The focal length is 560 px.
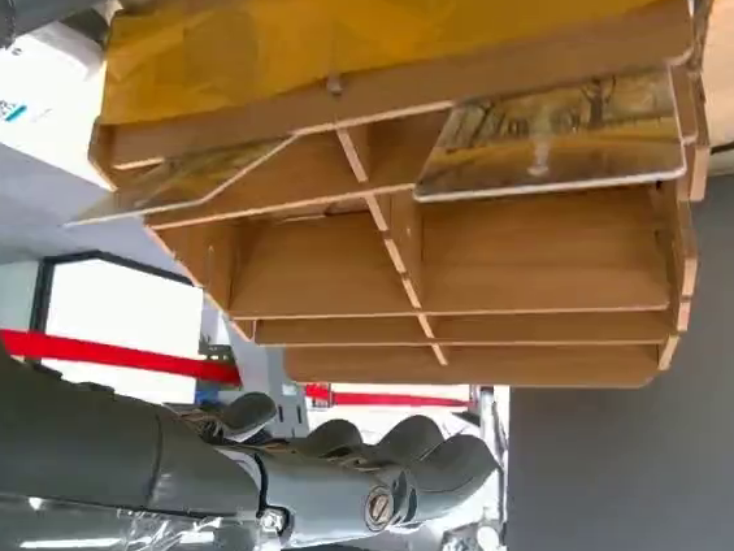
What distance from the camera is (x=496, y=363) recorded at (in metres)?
0.28

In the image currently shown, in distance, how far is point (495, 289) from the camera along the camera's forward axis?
246 mm

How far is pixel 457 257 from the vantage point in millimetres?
256

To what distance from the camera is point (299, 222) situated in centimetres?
29.2

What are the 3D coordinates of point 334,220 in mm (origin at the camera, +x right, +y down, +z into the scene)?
(-17, -28, 286)

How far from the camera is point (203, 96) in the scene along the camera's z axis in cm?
19.5

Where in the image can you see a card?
(552, 138)

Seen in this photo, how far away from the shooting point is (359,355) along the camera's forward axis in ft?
1.01

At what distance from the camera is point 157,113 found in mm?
201

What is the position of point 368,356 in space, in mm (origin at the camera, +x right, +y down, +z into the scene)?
(0, 44, 306)

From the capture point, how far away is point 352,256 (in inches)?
10.80
